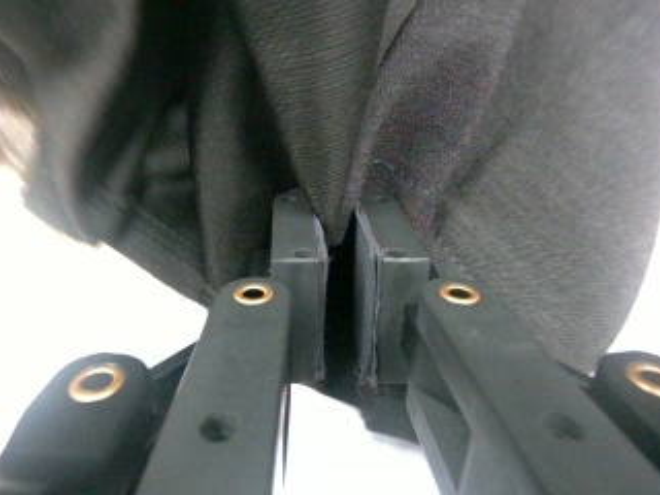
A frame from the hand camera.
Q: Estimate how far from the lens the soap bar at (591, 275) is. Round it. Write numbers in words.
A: Soap bar not visible
